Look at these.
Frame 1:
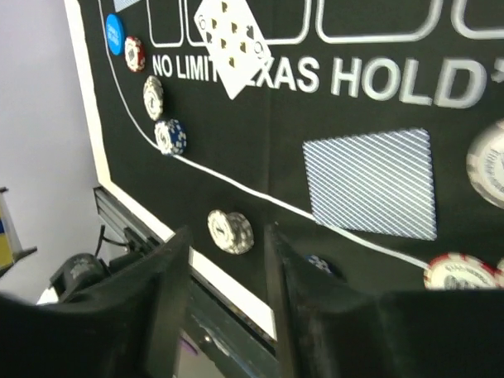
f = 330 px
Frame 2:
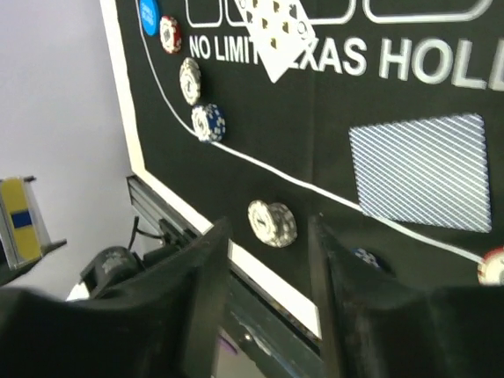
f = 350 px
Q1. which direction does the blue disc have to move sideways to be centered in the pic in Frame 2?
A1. right

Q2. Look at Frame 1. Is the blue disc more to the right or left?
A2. left

